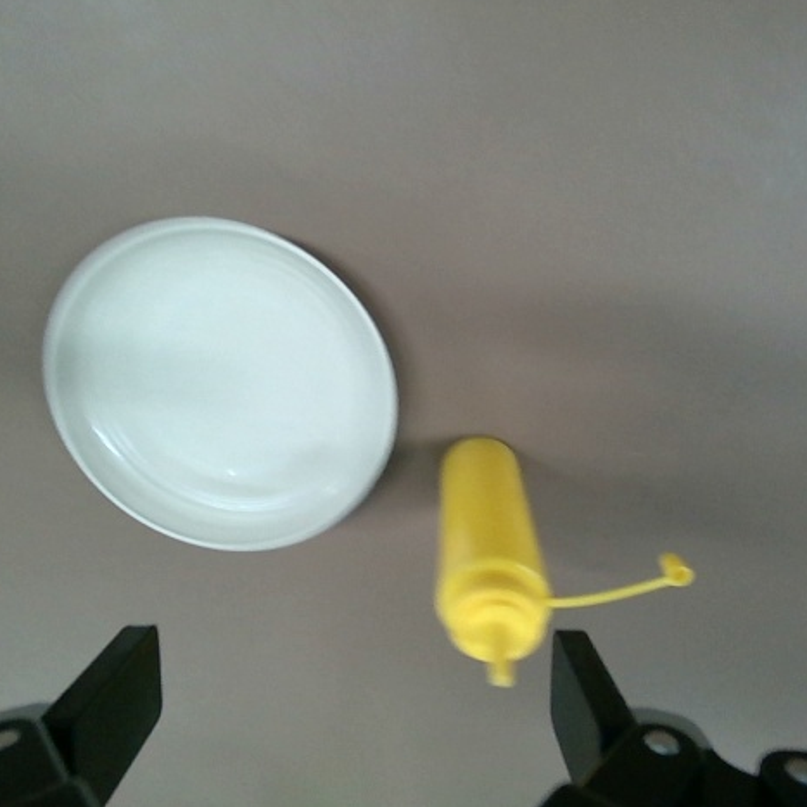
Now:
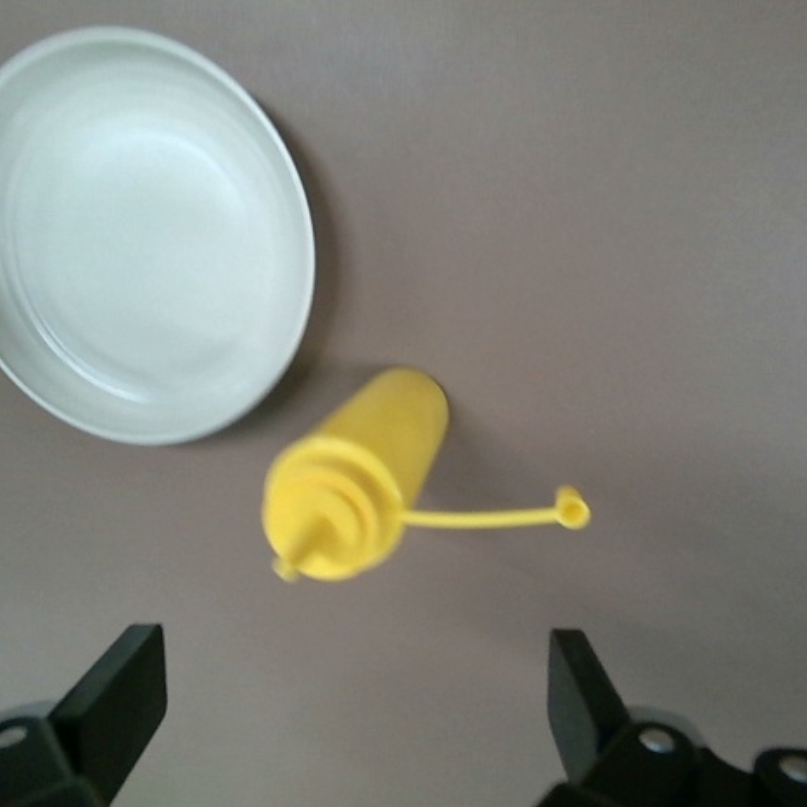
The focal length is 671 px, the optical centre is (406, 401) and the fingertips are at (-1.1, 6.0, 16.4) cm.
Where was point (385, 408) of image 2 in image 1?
[490, 499]
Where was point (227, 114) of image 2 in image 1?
[283, 263]
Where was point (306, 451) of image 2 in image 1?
[464, 573]
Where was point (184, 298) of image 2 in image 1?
[276, 419]
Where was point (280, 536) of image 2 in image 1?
[475, 645]
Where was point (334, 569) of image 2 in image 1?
[512, 655]
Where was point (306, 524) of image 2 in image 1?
[488, 631]
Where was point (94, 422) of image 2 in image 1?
[222, 539]
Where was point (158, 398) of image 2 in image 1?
[271, 505]
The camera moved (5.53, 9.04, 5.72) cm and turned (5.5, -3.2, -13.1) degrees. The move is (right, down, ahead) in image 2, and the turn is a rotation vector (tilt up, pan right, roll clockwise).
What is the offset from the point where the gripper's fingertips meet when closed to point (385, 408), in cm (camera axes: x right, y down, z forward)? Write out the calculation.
Same point in image 1: (490, 499)
Lens distortion: small
Without the rotation = (490, 499) rotated by (-5.5, 3.2, 13.1) degrees = (498, 588)
Shift in y = 588 − 408 = 180 px
Pixels from centre = 588 − 401 = 187 px
Depth = (focal length × move down − pixels from centre × move ahead) / shift = (671 × 9.04 − 187 × 5.72) / 180 = (6065.84 − 1069.64) / 180 = 4996.2 / 180 = 27.8 cm
Right of the camera = (x − centre x) × depth / focal length = (385 − 406) × 27.8 / 671 = -0.9 cm
Down from the camera = (y − centre y) × depth / focal length = (408 − 401) × 27.8 / 671 = 0.3 cm
Offset = (right, down, depth) − fingertips = (-0.9, 0.3, 27.8) − (-1.1, 6.0, 16.4) = (0.2, -5.7, 11.4) cm
Would the fingertips close on that exact spot? no
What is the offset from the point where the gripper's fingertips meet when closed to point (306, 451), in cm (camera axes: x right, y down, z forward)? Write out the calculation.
Same point in image 1: (464, 573)
Lens distortion: small
Without the rotation = (464, 573) rotated by (-5.5, 3.2, 13.1) degrees = (454, 658)
Shift in y = 658 − 451 = 207 px
Pixels from centre = 658 − 401 = 257 px
Depth = (focal length × move down − pixels from centre × move ahead) / shift = (671 × 9.04 − 257 × 5.72) / 207 = (6065.84 − 1470.04) / 207 = 4595.8 / 207 = 22.2 cm
Right of the camera = (x − centre x) × depth / focal length = (306 − 406) × 22.2 / 671 = -3.3 cm
Down from the camera = (y − centre y) × depth / focal length = (451 − 401) × 22.2 / 671 = 1.7 cm
Offset = (right, down, depth) − fingertips = (-3.3, 1.7, 22.2) − (-1.1, 6.0, 16.4) = (-2.2, -4.3, 5.8) cm
Would the fingertips close on that exact spot? no
